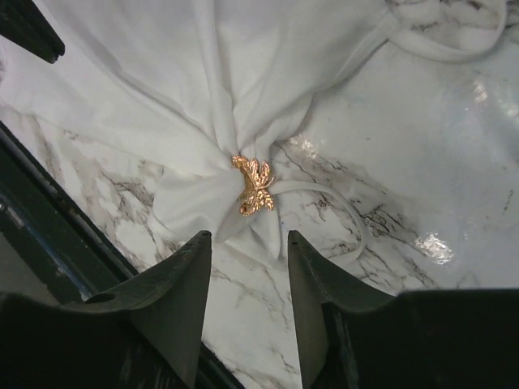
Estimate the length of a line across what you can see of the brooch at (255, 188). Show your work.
Actual span ≈ 3.5 cm
Edges: (251, 159), (259, 210)
Span in the image = √((259 - 251)² + (210 - 159)²) = 52 px
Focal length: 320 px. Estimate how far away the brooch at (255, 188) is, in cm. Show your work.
Depth = focal length · actual span / span in the image = 320 · 3.5 / 52 = 21.5 cm
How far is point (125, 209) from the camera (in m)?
0.298
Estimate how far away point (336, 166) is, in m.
0.193
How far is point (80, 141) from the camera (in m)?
0.303
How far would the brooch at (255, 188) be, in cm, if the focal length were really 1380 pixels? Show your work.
Depth = focal length · actual span / span in the image = 1380 · 3.5 / 52 = 92.9 cm
